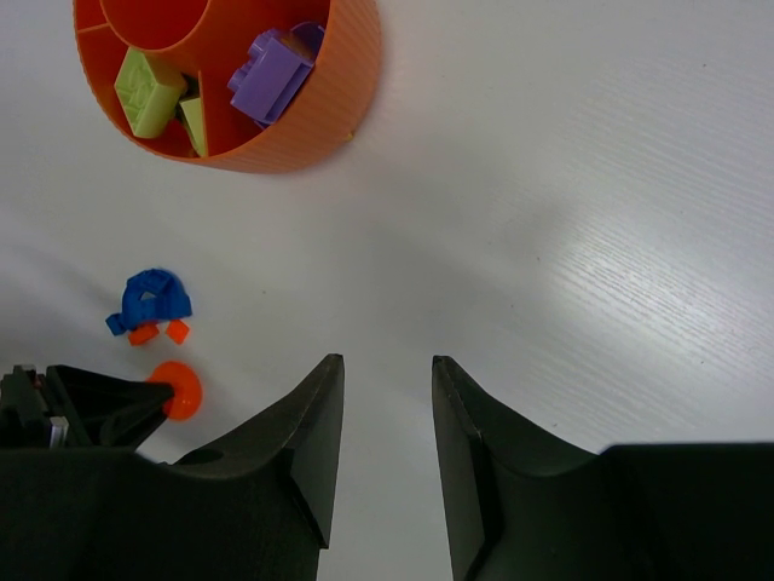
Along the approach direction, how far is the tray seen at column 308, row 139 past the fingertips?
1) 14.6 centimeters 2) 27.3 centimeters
1
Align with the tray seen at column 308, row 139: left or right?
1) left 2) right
1
